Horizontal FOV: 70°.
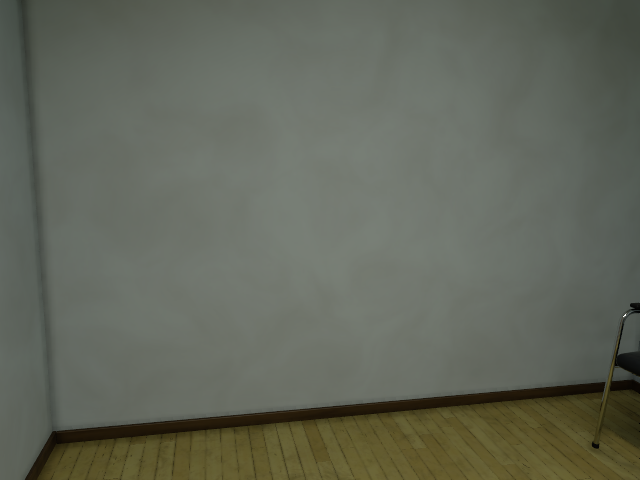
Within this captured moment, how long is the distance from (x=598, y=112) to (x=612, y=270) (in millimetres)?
836

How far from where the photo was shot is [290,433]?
6.795 feet

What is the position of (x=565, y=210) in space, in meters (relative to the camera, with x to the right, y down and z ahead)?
(1.240, -0.149, 2.310)

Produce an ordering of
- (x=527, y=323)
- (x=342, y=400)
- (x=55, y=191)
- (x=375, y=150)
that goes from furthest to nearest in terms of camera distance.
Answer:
(x=527, y=323) → (x=342, y=400) → (x=375, y=150) → (x=55, y=191)

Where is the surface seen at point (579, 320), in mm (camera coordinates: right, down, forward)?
(1393, 432, 2455)

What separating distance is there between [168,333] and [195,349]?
0.451 ft

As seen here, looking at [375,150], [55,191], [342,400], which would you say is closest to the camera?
[55,191]

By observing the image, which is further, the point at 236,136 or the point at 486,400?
the point at 486,400

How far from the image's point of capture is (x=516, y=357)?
94.71 inches

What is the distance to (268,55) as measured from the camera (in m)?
1.860

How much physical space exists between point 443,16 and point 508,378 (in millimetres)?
1817

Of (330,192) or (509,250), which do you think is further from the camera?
(509,250)

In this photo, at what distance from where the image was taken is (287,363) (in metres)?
2.121

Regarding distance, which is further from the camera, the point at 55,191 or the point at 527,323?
the point at 527,323

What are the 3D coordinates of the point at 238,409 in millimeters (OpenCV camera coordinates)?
(-375, 781, 2107)

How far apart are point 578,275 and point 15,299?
8.348 feet

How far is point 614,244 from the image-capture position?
7.927ft

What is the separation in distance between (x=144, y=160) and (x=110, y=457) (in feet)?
3.983

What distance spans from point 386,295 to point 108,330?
4.046 ft

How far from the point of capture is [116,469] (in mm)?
1795

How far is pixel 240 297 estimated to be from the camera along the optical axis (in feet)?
6.609

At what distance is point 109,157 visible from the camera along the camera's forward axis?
1.795m

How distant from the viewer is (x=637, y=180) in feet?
7.795
